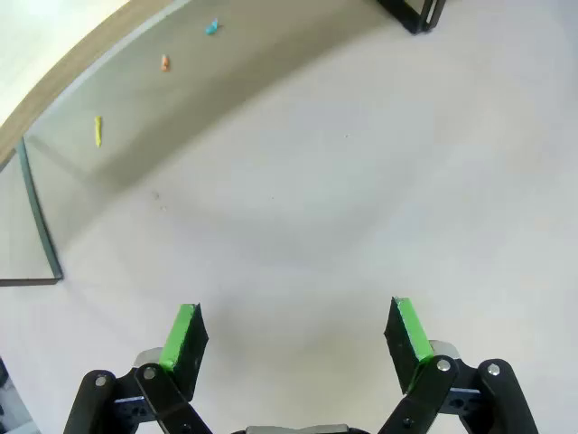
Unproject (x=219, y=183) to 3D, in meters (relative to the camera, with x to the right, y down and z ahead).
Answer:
(-0.055, -0.031, 0.255)

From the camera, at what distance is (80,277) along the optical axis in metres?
0.264

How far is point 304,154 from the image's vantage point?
0.815 ft

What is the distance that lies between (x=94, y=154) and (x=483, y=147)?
1.148ft

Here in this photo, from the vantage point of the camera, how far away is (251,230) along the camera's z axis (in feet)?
0.815

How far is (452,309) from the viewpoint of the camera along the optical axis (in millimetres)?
225

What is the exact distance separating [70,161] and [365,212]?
285 mm

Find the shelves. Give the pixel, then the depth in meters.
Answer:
(36, 54), 0.102 meters

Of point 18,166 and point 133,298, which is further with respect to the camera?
point 18,166

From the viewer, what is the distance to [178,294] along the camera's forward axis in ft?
0.824

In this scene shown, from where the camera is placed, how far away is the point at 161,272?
0.835ft

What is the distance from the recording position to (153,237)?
258 mm

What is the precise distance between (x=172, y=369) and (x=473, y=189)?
240 millimetres

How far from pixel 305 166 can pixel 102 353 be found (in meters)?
0.250

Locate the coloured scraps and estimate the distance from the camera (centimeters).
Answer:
[97, 131], 27.5 centimeters

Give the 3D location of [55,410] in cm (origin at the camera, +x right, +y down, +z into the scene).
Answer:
(-26.5, 21.4, 25.9)

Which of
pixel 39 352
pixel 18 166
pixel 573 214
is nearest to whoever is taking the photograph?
pixel 573 214

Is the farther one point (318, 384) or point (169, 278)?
point (169, 278)

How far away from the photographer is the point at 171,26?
27.7cm
